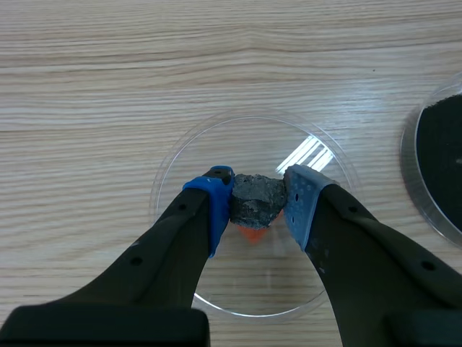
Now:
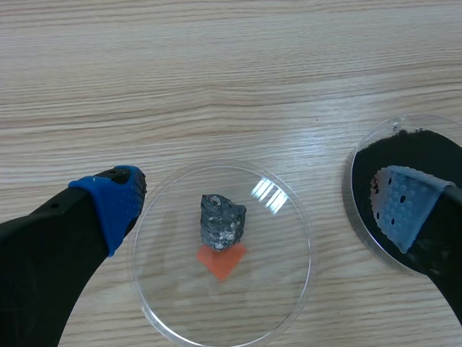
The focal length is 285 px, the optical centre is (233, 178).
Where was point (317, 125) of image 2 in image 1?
[374, 77]
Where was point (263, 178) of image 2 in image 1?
[308, 134]
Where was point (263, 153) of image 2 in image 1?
[308, 106]
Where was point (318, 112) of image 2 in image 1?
[376, 62]
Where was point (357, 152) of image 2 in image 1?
[423, 110]
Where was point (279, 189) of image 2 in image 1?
[324, 147]
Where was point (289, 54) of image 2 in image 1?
out of view
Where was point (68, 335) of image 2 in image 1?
hidden
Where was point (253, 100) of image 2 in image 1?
[299, 44]
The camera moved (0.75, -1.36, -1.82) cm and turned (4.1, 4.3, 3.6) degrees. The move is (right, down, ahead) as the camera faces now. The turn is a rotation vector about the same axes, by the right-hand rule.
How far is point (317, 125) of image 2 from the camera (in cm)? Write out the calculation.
Match in image 1: (374, 77)
Lens distortion: small
With the camera's turn undone = (374, 77) rotated by (-4.1, -4.3, -3.6) degrees = (340, 95)
Shift in y = 95 - 125 = -30 px
Pixels from centre = 95 - 178 = -83 px
Depth = (focal length * move down - pixels from centre * move ahead) / shift = (285 * (-1.36) - (-83) * (-1.82)) / (-30) = (-387.6 - 151.06) / (-30) = -538.66 / (-30) = 18.0 cm
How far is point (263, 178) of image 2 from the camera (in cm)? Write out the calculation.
Match in image 1: (308, 134)
Lens distortion: small
With the camera's turn undone = (308, 134) rotated by (-4.1, -4.3, -3.6) degrees = (283, 151)
Shift in y = 151 - 178 = -27 px
Pixels from centre = 151 - 178 = -27 px
Depth = (focal length * move down - pixels from centre * move ahead) / shift = (285 * (-1.36) - (-27) * (-1.82)) / (-27) = (-387.6 - 49.14) / (-27) = -436.74 / (-27) = 16.2 cm
